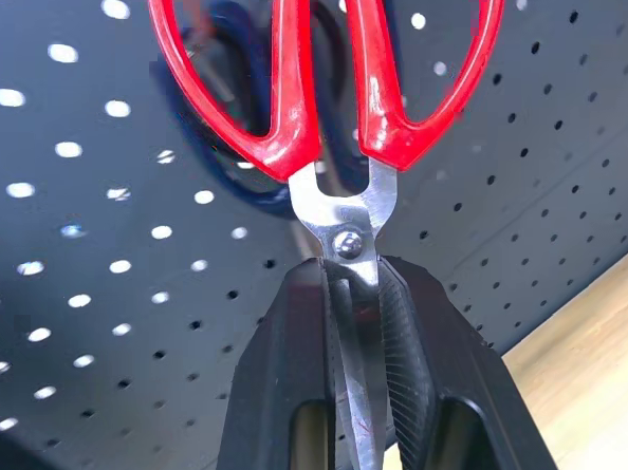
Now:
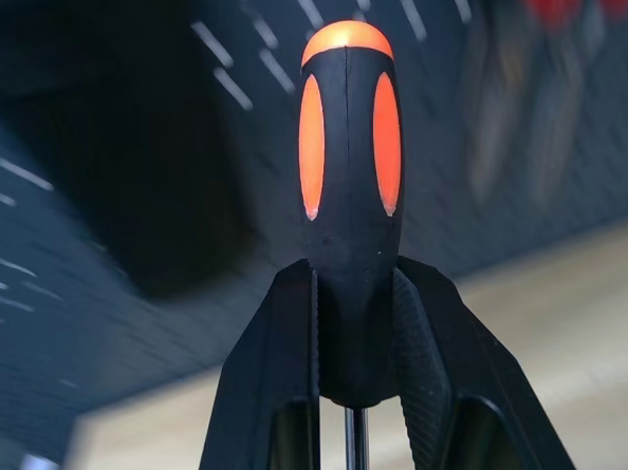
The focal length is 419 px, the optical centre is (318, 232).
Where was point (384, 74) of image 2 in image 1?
moved
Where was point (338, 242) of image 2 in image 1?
moved
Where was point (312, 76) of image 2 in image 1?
moved
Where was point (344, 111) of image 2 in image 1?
moved
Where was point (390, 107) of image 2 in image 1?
moved
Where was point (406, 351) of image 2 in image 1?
on the gripper
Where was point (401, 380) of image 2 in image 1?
on the gripper
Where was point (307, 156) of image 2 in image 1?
moved
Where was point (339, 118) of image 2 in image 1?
moved
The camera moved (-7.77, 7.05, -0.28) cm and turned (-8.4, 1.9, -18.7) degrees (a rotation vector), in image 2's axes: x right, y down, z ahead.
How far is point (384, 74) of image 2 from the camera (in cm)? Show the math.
In image 1: it moved, so can't triangulate
Depth by eye ≈ 8.6 cm
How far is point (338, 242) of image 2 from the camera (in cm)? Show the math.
In image 1: it moved, so can't triangulate
Depth by eye ≈ 8.4 cm
